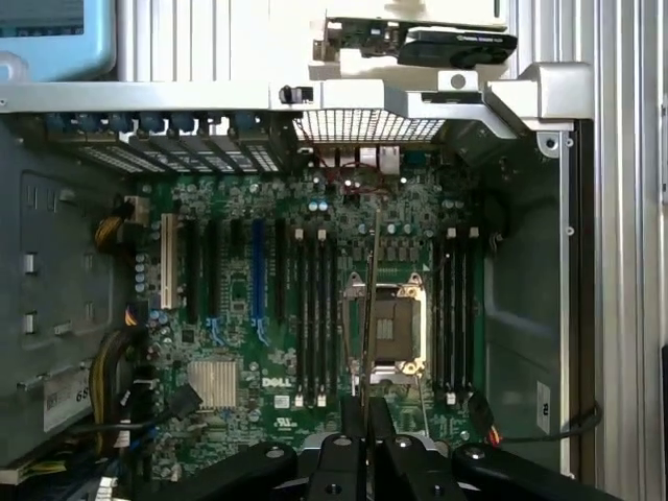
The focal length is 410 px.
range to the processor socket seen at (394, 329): 380 mm
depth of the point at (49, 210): 278 mm
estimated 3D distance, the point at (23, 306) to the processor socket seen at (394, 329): 283 mm
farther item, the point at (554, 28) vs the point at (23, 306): the point at (554, 28)
